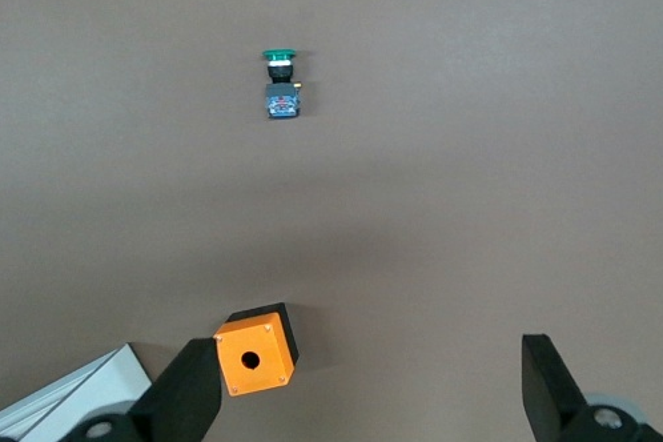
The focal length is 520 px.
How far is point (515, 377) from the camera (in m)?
0.666
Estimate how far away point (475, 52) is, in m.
0.617
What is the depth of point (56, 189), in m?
0.642
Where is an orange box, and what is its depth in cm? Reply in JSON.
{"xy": [256, 342], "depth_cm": 59.7}
